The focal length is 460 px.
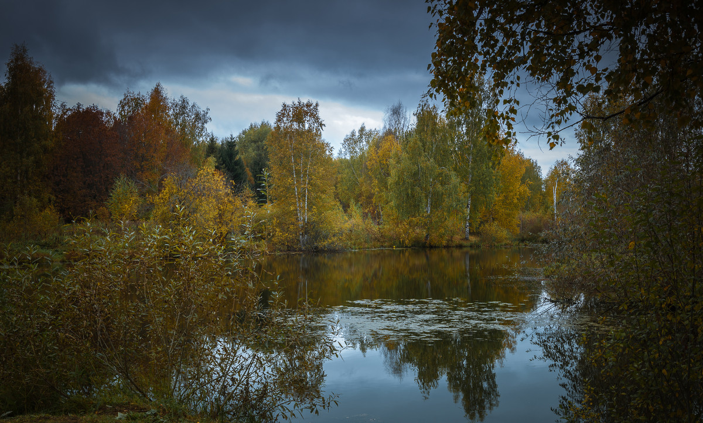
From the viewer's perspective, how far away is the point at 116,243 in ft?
18.6

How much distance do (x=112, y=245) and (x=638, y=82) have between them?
19.4 feet

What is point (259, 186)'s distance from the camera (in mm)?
48438

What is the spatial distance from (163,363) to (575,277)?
30.6 feet

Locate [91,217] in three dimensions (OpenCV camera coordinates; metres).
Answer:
(-3.22, 0.07, 5.63)

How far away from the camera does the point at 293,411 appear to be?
6.07m

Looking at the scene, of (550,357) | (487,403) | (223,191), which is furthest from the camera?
(223,191)

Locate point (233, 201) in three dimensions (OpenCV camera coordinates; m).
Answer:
(-7.64, -0.66, 29.47)

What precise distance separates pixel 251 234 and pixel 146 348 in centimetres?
206

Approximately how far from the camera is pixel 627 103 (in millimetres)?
11469

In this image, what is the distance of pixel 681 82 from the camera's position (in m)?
3.58

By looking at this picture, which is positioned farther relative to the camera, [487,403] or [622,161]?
[622,161]

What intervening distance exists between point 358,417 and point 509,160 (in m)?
42.1

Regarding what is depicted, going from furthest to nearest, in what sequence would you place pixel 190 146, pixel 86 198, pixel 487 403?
pixel 190 146
pixel 86 198
pixel 487 403

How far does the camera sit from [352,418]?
593 cm

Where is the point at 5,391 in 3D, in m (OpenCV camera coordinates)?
(-3.94, 2.05, 5.18)

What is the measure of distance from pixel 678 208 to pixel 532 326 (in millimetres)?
6853

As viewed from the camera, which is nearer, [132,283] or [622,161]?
[132,283]

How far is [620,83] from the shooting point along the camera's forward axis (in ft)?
12.6

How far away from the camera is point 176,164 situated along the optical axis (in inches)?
1517

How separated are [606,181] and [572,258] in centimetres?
200

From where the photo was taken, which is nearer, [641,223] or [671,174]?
[641,223]

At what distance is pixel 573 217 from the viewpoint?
11.3m
